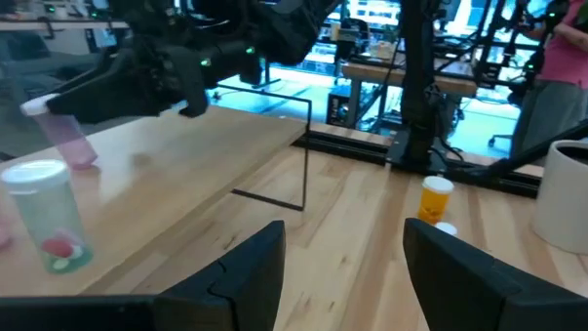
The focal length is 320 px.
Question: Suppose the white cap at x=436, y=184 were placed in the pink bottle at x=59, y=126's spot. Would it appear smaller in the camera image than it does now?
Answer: No.

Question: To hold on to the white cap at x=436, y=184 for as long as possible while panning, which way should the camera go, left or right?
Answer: Right.

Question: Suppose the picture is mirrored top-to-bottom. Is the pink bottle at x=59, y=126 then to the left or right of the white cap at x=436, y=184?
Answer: Left.

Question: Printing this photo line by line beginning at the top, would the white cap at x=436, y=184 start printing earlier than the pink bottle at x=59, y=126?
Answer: No.

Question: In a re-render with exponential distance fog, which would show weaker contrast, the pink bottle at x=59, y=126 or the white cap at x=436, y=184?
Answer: The white cap.

